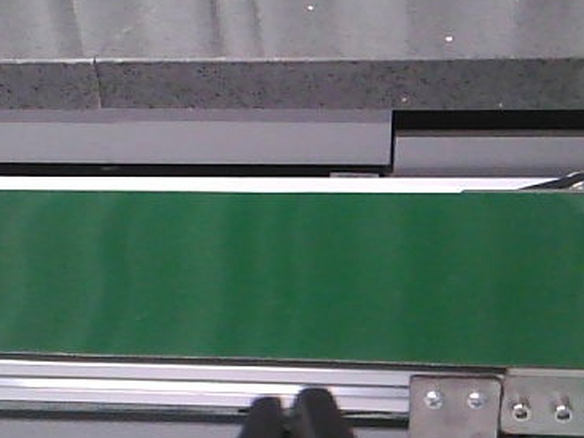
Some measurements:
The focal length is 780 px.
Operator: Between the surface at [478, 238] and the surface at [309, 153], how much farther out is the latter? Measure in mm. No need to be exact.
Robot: About 246 mm
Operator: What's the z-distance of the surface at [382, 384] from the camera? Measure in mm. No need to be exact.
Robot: About 297 mm
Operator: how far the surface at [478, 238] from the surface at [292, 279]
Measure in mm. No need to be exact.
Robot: About 95 mm
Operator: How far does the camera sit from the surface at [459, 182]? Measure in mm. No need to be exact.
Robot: About 603 mm
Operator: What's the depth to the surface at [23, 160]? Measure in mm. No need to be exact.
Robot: About 644 mm
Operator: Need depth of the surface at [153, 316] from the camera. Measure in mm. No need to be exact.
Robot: About 332 mm
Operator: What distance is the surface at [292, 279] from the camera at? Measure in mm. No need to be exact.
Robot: About 352 mm
